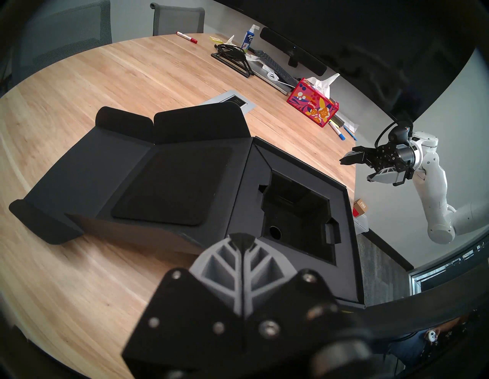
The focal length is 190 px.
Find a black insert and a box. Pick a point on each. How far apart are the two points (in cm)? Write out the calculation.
Black insert: pixel (298, 220), depth ~ 36.7 cm
Box: pixel (304, 98), depth ~ 85.1 cm
Gap across the image ~ 52.7 cm
Depth gap = 85.1 - 36.7 = 48.4 cm
Total distance = sqrt(gap across the image**2 + depth gap**2) = sqrt(52.7**2 + 48.4**2) = 71.6 cm
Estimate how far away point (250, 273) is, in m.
0.08
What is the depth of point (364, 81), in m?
0.94
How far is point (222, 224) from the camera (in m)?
0.20
